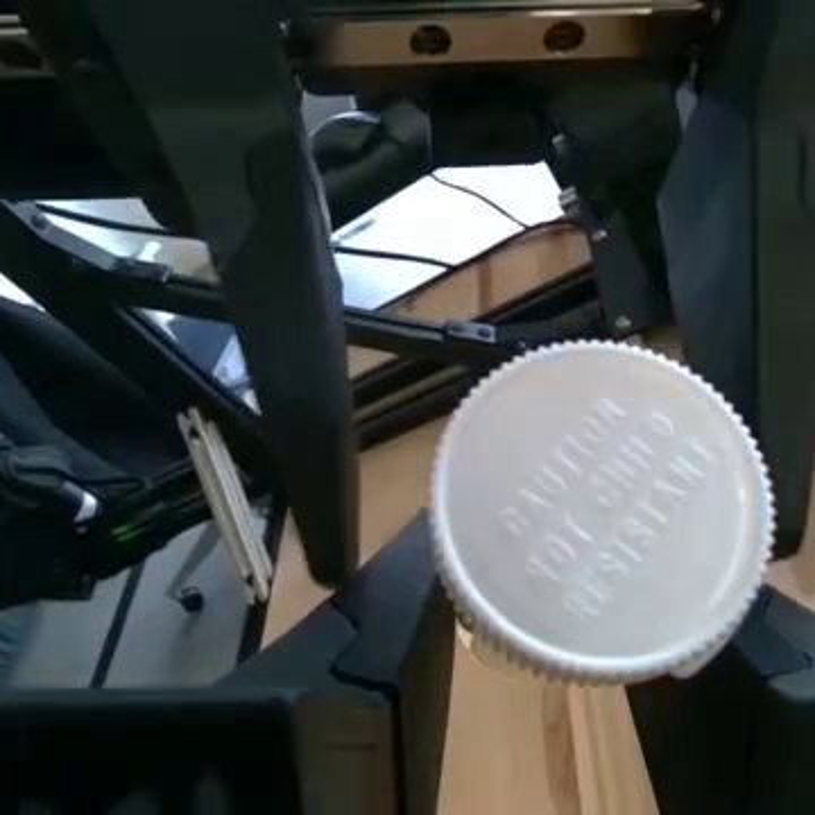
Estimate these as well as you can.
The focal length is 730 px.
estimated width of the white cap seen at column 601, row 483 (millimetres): 28
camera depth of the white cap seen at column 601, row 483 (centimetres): 6.1
